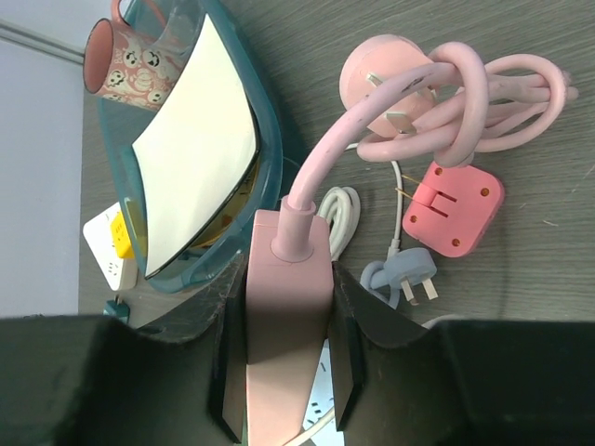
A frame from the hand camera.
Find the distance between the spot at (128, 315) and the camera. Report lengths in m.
0.601 m from the camera.
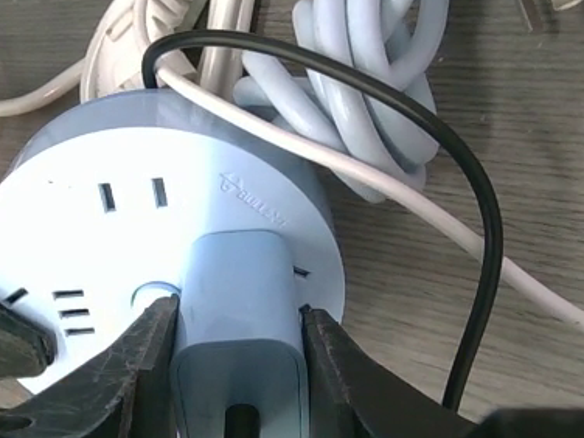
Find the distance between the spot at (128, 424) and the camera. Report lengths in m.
0.084 m from the camera.
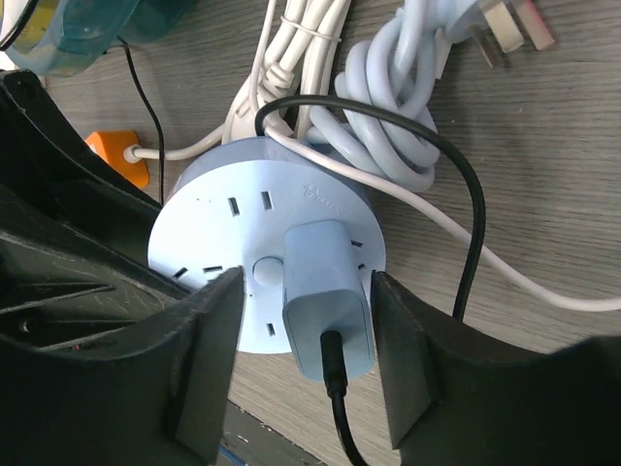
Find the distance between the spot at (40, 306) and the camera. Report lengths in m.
0.160 m from the camera.
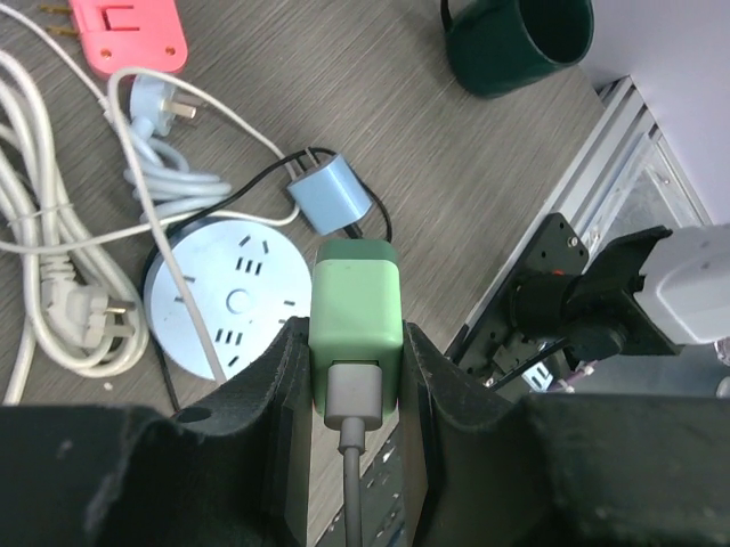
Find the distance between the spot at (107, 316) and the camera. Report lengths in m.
0.247 m from the camera.
